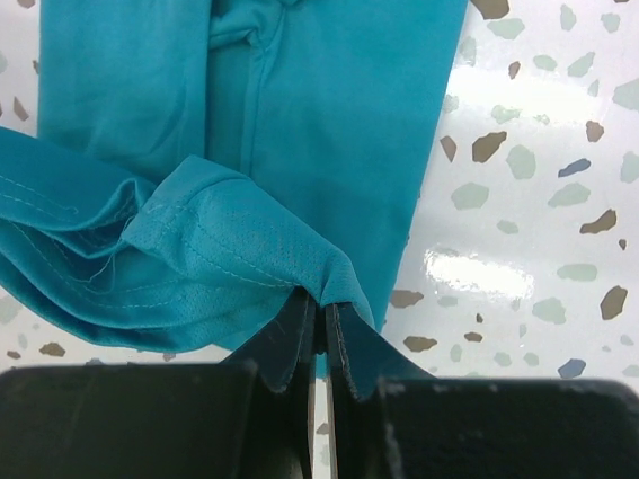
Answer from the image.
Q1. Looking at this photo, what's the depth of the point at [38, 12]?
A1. 24 centimetres

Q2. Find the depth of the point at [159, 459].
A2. 3 centimetres

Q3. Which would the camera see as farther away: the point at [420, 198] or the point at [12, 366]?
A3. the point at [12, 366]

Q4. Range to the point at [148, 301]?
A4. 15 centimetres

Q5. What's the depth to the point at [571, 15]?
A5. 21 centimetres

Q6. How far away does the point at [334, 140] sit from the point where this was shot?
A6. 23 centimetres

